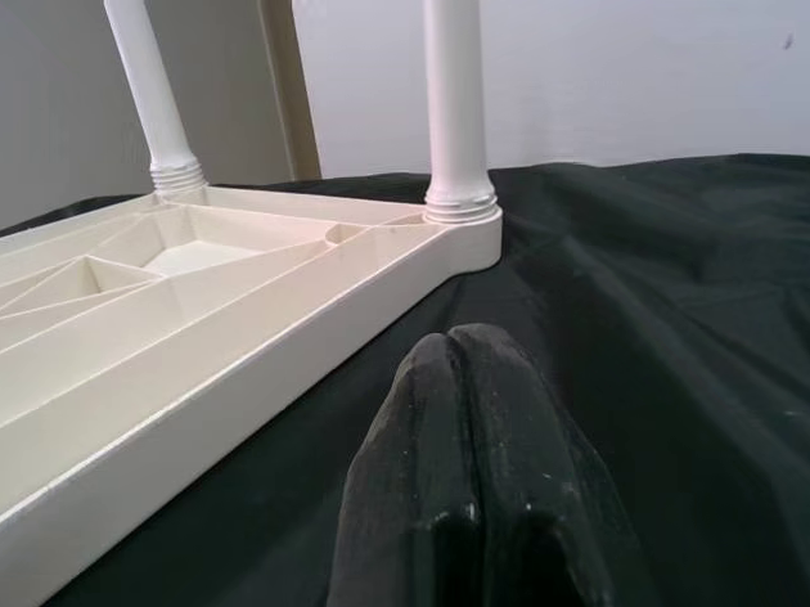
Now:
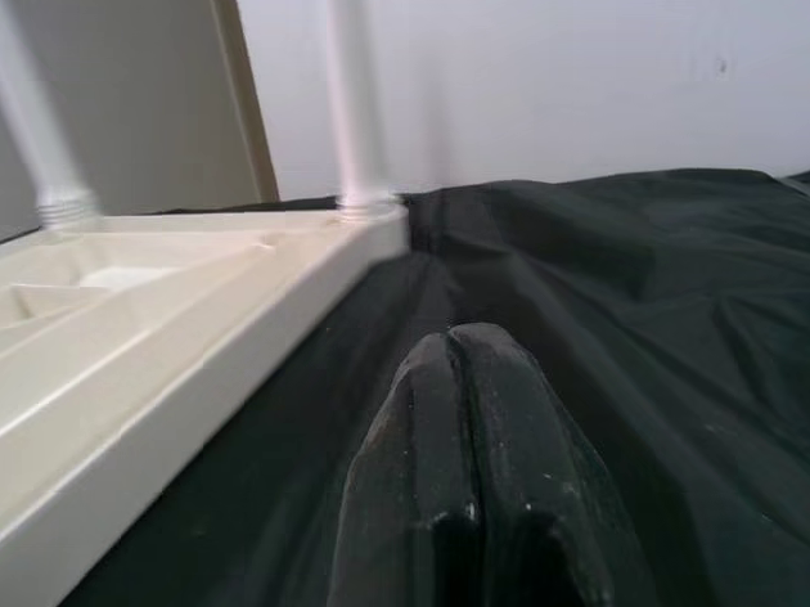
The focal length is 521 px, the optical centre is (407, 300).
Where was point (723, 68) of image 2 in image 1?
[796, 42]
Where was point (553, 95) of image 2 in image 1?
[606, 72]
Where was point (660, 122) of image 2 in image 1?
[720, 101]
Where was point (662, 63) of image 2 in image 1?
[727, 37]
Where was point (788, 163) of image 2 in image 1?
out of view
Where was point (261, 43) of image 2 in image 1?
[302, 16]
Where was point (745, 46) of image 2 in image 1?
out of view
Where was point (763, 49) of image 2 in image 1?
out of view
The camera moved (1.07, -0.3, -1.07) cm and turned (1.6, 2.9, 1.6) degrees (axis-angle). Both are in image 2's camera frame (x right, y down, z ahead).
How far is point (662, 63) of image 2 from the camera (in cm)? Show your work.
In image 1: (727, 37)
Lens distortion: small
With the camera's turn undone = (727, 37) rotated by (-1.6, -2.9, -1.6) degrees = (681, 54)
Disparity in x = 681 - 662 = 19 px
Pixels from centre = 681 - 407 = 274 px
Depth = (focal length * move right - pixels from centre * move ahead) / disparity = (521 * 1.07 - 274 * (-1.07)) / 19 = (557.47 - (-293.18)) / 19 = 850.65 / 19 = 44.8 cm
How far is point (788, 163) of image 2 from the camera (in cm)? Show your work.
In image 1: out of view, so can't triangulate
Depth: about 45.3 cm
